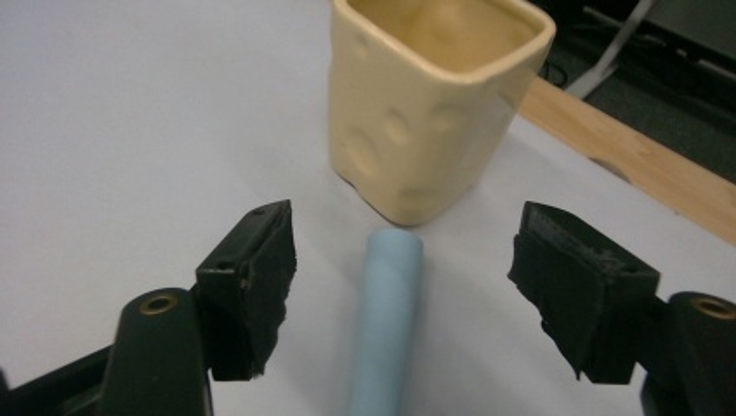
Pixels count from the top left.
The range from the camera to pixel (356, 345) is 17.4 centimetres.
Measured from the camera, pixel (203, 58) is 29.9 centimetres away.
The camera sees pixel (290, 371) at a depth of 17.6 centimetres.
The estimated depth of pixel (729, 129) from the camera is 140.0 centimetres.
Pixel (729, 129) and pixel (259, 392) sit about 190.1 centimetres from each other.
